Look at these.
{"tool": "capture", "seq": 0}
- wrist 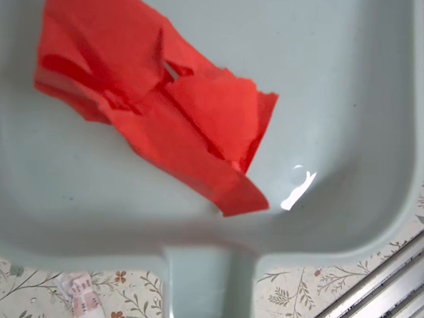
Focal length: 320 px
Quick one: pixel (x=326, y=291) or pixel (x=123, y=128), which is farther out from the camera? pixel (x=326, y=291)
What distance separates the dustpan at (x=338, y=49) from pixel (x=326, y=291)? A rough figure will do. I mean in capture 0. about 353 mm
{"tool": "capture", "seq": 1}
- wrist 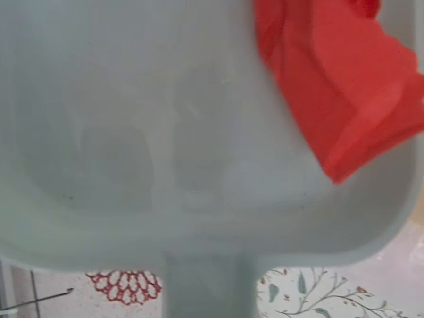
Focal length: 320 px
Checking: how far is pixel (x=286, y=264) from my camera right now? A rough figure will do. about 75 mm
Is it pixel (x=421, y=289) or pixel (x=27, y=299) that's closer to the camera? pixel (x=421, y=289)
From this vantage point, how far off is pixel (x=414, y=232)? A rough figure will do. about 116 mm
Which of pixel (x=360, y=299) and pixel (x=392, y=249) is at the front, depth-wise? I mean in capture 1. pixel (x=392, y=249)
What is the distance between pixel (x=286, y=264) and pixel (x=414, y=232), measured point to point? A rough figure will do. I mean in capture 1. about 69 mm
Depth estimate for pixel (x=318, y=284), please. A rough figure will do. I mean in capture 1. about 445 mm
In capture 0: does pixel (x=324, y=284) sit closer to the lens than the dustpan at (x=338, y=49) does no
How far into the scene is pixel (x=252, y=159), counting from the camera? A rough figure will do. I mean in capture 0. about 98 mm
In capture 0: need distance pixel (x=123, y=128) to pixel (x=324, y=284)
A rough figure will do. about 377 mm
